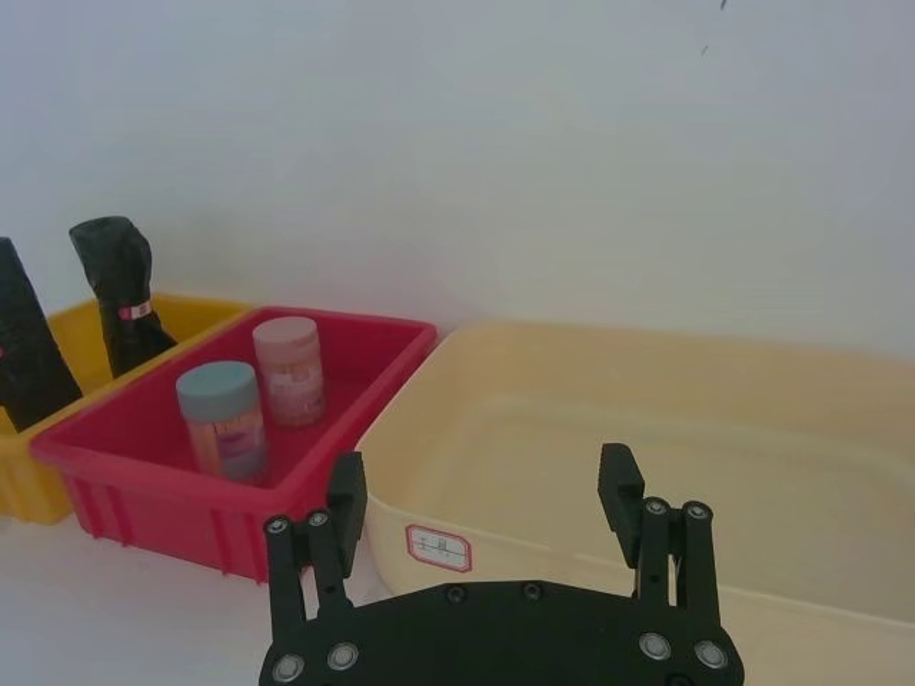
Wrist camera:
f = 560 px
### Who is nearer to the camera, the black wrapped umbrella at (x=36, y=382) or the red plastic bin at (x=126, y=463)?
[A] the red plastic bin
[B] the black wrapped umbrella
[A]

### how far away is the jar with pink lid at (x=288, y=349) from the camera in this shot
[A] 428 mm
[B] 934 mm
[A]

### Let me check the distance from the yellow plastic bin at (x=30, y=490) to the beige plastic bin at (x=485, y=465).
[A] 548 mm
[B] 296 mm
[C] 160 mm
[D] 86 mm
[B]

